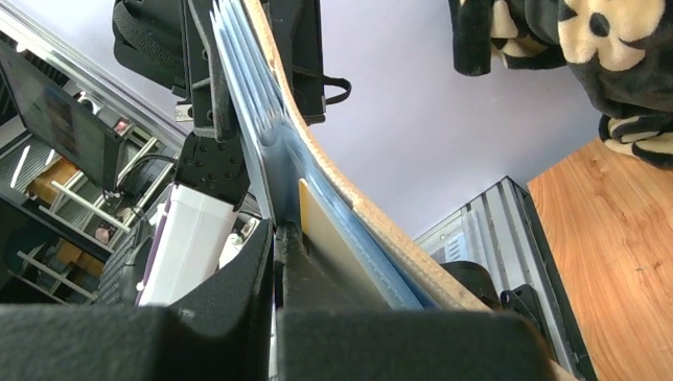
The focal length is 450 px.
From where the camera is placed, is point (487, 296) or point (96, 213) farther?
point (96, 213)

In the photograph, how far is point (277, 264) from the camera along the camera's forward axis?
10.6cm

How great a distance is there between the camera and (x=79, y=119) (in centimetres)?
57.0

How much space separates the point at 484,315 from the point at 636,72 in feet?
1.608

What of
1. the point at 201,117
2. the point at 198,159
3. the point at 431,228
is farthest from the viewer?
the point at 431,228

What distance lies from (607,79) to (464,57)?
0.145m

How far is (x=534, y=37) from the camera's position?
0.528 metres

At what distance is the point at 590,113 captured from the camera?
62.5 cm

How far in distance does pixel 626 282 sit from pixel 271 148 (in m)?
0.455

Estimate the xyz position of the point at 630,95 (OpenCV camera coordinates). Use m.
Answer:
(0.283, -0.092, 0.454)

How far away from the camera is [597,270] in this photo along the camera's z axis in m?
0.491

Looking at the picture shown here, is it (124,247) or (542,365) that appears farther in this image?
(124,247)

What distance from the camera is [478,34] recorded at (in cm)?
50.2

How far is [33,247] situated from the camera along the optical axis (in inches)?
158.12

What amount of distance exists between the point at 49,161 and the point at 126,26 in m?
4.438

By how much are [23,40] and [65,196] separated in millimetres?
3856

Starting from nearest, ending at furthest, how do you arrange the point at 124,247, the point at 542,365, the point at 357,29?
1. the point at 542,365
2. the point at 357,29
3. the point at 124,247

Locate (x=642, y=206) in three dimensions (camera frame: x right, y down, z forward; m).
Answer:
(0.317, 0.016, 0.496)

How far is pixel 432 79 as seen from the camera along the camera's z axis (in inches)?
24.49

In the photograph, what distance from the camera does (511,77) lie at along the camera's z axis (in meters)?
0.605

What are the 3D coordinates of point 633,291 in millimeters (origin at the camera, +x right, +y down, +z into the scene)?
(277, 95, 448)

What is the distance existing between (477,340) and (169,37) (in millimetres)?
291

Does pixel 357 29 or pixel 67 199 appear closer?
pixel 357 29
